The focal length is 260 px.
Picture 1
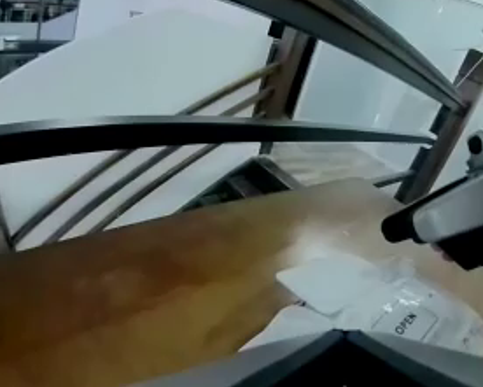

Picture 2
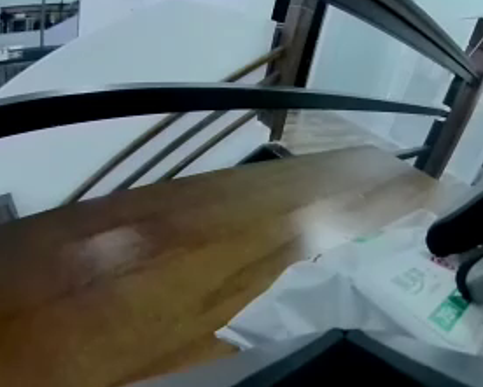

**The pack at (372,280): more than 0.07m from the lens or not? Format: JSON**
{"result": true}

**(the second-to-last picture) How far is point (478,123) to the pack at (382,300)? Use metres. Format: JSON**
{"result_m": 3.279}

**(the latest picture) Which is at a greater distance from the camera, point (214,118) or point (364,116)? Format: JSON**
{"result": "point (364,116)"}

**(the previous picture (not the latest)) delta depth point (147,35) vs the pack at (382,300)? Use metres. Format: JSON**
{"result_m": 1.389}

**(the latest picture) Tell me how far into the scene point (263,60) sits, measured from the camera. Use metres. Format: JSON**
{"result_m": 1.943}

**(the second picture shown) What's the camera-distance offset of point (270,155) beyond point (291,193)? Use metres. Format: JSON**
{"result_m": 1.947}

